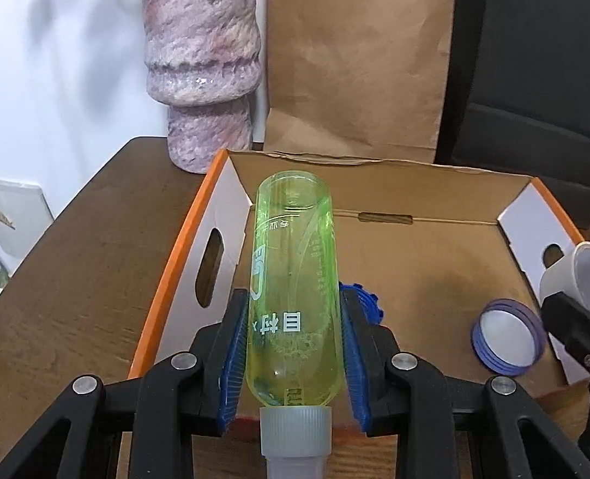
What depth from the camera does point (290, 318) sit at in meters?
0.100

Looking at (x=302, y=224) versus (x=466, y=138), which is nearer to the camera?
(x=302, y=224)

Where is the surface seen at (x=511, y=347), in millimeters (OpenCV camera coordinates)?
(171, 90, 218)

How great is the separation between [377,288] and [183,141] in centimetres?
26.1

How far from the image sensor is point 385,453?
0.572 feet

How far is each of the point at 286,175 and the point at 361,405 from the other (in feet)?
0.301

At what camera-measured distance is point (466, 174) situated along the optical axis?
29.3 centimetres

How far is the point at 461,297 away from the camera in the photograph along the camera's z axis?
26.4 centimetres

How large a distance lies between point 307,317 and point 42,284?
0.284m

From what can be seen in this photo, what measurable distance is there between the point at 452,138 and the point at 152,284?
32.4 cm

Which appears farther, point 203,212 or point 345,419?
point 203,212

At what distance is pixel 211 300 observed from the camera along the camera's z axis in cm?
22.5

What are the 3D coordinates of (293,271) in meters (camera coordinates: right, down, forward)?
(-0.001, 0.010, 0.109)

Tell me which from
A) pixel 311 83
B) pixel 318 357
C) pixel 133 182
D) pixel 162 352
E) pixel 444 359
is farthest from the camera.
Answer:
pixel 133 182

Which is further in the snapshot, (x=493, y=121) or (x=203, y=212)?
(x=493, y=121)

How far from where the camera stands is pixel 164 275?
182mm

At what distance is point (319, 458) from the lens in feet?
0.275

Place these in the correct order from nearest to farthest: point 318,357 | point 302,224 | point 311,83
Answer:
1. point 318,357
2. point 302,224
3. point 311,83

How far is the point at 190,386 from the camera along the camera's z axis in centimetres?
7.3

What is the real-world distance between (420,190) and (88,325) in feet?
1.059

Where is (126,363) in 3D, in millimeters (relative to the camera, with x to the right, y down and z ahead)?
(-121, 92, 210)

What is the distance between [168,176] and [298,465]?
0.362 meters

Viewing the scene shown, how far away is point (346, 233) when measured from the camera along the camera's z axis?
1.040 ft
